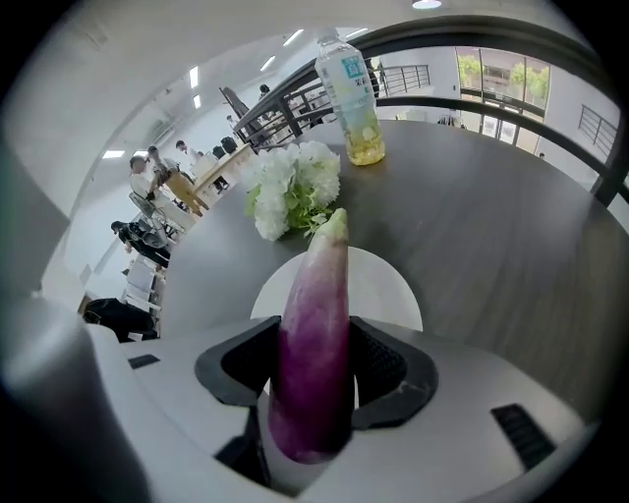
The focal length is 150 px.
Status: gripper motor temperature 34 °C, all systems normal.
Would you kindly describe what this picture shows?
A gripper holds a purple eggplant over a white plate on a dark table, with white flowers and a clear bottle nearby and people in the background.

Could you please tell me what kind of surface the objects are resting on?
They are on a dark grey tabletop with a rounded edge.

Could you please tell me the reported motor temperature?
It is 34 °C.

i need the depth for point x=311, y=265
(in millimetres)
87 mm.

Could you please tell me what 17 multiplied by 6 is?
17 multiplied by 6 is 102.

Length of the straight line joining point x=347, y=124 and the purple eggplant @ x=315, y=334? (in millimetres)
252 mm.

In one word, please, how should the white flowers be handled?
Gently

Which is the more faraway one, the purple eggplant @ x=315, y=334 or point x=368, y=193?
Point x=368, y=193.

